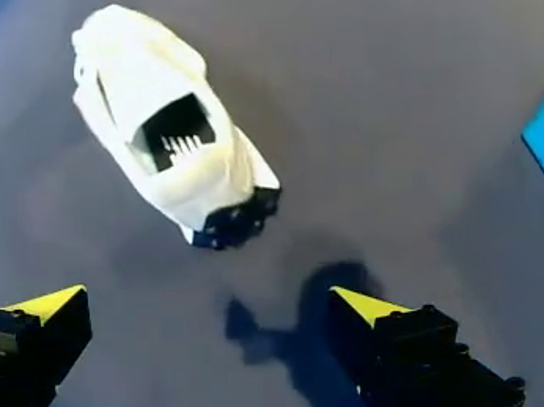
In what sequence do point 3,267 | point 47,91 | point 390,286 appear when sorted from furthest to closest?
point 47,91
point 3,267
point 390,286

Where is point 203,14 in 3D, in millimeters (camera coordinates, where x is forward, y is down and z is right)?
(332, -218, -72)

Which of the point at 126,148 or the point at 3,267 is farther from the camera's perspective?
the point at 3,267

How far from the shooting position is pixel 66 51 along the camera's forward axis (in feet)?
1.174

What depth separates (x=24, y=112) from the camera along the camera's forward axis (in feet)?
1.153

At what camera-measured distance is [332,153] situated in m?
0.289

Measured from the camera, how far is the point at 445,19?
0.293m

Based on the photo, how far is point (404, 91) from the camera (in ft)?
0.946

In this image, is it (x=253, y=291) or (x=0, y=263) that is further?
(x=0, y=263)

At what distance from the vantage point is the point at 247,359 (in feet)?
0.879

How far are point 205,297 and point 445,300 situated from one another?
214mm

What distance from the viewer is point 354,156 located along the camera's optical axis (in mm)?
286

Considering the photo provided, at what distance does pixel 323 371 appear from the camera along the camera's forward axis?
25.9cm

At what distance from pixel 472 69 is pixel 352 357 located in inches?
12.67

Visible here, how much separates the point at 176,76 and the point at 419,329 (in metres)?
0.217

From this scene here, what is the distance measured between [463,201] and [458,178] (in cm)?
2.2

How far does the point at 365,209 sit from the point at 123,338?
0.257 metres

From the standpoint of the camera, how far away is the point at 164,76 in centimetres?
21.8

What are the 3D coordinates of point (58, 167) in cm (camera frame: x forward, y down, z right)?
(32.6, -3.9, -24.7)

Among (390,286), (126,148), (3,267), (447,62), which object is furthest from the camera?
(3,267)

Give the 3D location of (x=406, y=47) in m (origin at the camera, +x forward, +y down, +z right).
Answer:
(0.294, -0.153, 0.145)

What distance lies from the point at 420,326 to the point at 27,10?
27.04 inches
